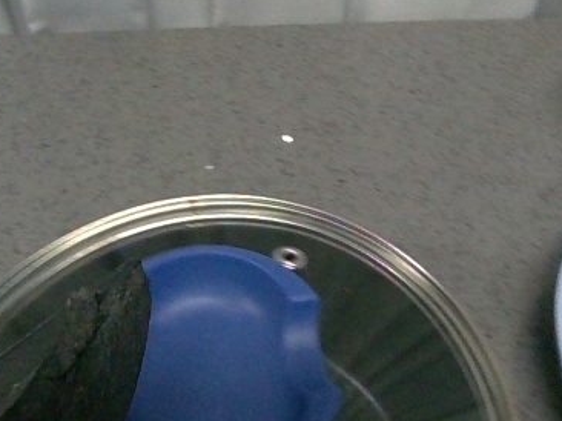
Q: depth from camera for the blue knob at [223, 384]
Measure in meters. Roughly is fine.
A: Around 0.14 m.
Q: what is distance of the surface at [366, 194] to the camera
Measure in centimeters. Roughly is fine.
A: Around 35 cm.
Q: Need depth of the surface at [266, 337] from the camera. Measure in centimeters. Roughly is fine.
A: Around 14 cm.
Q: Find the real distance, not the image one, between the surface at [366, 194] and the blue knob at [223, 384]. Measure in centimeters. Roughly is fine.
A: Around 23 cm.
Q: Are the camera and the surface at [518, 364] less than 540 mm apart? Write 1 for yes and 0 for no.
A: 1
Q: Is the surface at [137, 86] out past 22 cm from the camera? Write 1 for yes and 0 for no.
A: 1
